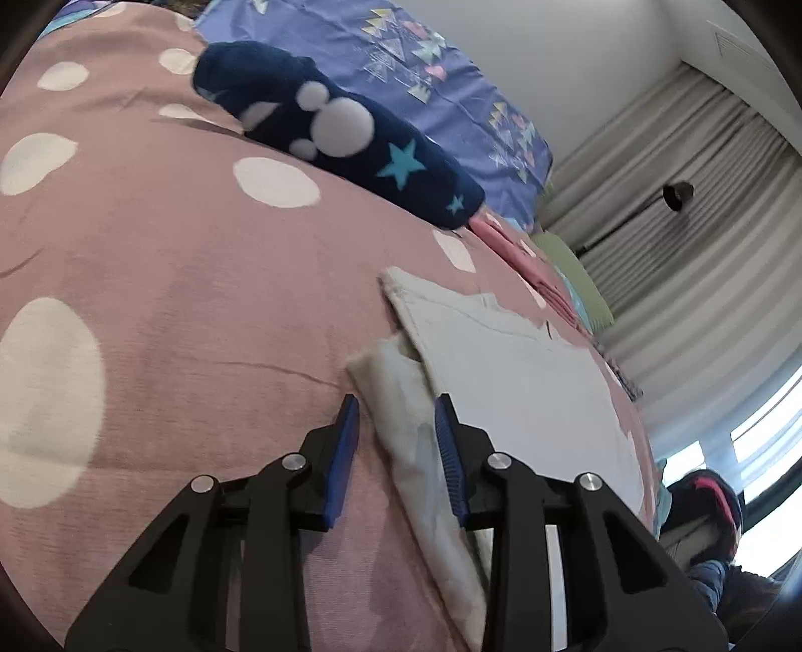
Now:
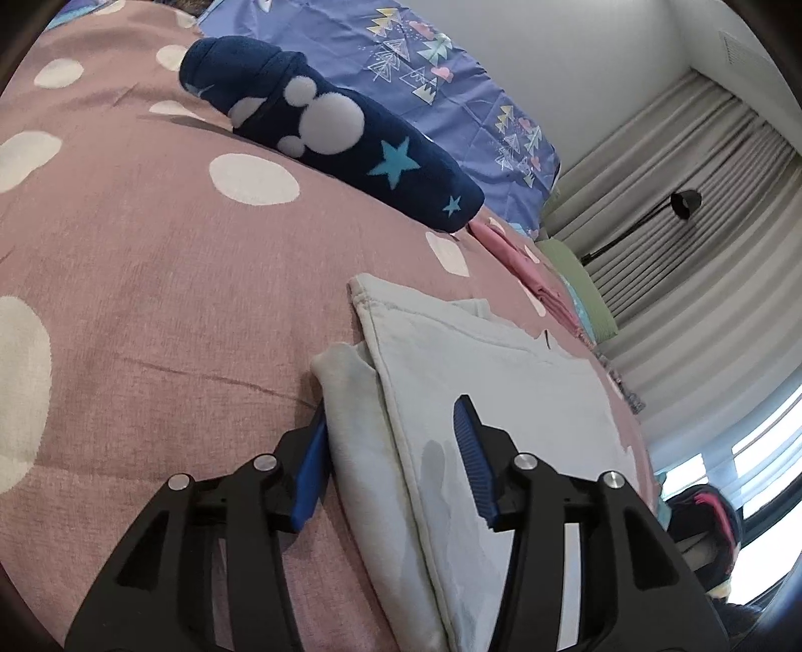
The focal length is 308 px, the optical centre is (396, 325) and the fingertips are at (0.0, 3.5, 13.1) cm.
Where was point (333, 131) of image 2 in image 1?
[345, 135]
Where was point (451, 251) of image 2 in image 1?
[457, 248]
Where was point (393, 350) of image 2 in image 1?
[429, 333]
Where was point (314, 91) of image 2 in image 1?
[325, 96]
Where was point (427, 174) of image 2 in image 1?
[433, 175]
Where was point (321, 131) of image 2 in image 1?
[333, 135]
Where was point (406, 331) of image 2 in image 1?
[436, 317]
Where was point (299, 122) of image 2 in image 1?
[311, 126]
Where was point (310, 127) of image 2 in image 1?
[322, 131]
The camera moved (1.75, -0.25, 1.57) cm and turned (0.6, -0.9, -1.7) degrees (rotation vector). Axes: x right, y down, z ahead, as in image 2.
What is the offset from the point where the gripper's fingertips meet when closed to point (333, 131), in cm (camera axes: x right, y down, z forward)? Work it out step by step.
Match in image 1: (345, 135)
Lens distortion: too large to triangulate
Estimated depth ~ 23.7 cm
Right of the camera ~ -5.8 cm
Down from the camera ~ -17.7 cm
Offset = (right, down, depth) - fingertips = (-5.8, -17.7, 23.7) - (0.0, 3.5, 13.1) = (-5.8, -21.2, 10.6) cm
Is that point where the fingertips would close? no
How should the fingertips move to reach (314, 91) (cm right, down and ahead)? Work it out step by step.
Match in image 1: (325, 96)
Lens distortion: too large to triangulate
Estimated depth ~ 20.6 cm
Right of the camera ~ -7.2 cm
Down from the camera ~ -20.5 cm
Offset = (right, down, depth) - fingertips = (-7.2, -20.5, 20.6) - (0.0, 3.5, 13.1) = (-7.2, -24.0, 7.5) cm
Is that point where the fingertips would close? no
